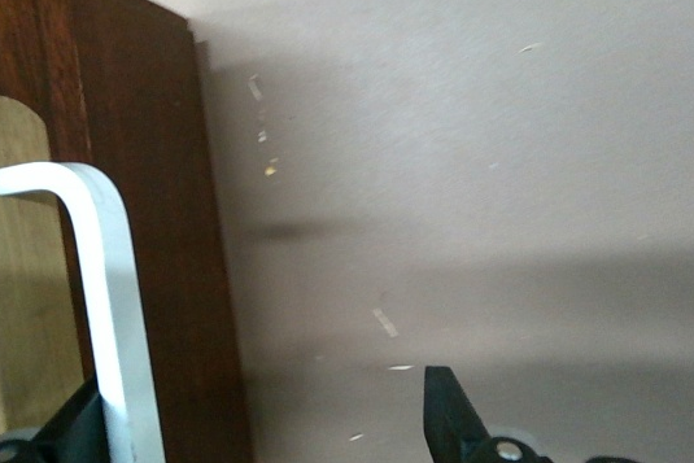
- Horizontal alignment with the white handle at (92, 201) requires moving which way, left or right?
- For the white handle at (92, 201), it's left.
